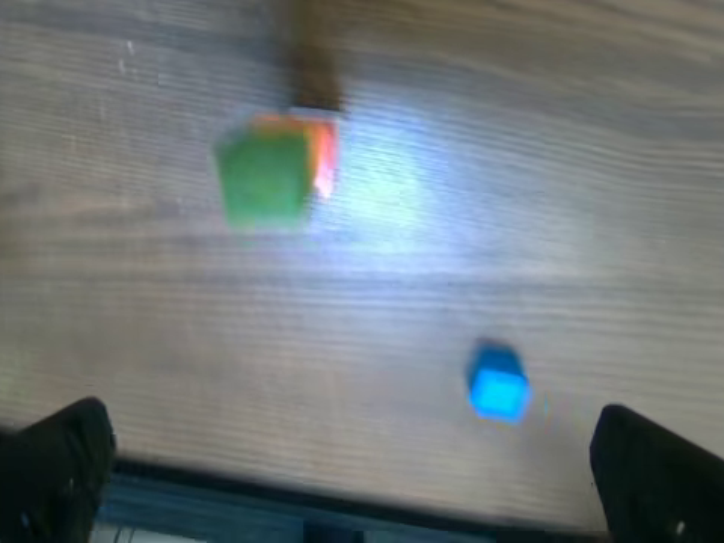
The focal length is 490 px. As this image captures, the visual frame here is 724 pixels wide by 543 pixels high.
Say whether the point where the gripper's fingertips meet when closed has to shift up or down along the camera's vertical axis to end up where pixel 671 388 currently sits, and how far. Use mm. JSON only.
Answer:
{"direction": "down", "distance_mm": 34}

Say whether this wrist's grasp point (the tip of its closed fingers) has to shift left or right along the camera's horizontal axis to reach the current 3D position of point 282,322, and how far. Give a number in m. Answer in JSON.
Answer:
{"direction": "left", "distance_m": 0.042}

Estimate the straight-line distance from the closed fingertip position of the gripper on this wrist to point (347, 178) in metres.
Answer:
0.154

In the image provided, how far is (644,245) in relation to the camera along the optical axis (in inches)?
9.29

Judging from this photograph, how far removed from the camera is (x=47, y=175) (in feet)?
0.798

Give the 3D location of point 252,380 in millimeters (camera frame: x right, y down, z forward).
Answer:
(-65, 65, 291)

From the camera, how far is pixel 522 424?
28.9 centimetres

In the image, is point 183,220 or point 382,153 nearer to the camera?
point 382,153

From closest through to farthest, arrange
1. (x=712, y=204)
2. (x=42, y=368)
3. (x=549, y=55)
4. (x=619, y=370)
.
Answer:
(x=549, y=55), (x=712, y=204), (x=619, y=370), (x=42, y=368)

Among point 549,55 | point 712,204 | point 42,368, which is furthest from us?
point 42,368

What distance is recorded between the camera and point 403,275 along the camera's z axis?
252 mm

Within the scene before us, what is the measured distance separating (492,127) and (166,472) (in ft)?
0.978

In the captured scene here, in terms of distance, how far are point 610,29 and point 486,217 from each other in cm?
9.0

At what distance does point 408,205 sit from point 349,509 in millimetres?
215

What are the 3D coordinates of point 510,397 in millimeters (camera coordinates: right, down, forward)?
(79, 67, 262)

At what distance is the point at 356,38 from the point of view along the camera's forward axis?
0.678 ft

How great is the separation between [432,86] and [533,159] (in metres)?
0.056

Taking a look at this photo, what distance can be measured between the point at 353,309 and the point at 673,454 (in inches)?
7.70

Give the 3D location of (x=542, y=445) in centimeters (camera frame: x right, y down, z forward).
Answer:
(10.8, 10.4, 29.5)

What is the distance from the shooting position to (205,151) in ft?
0.760

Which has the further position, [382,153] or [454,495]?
[454,495]

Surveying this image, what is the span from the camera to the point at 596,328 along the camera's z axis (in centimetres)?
25.7

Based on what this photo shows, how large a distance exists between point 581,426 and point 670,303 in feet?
0.285

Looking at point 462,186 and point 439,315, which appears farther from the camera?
point 439,315

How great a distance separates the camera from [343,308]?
264 millimetres

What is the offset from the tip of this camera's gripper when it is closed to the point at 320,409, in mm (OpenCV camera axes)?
(-24, 54, 199)

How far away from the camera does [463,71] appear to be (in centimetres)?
20.9
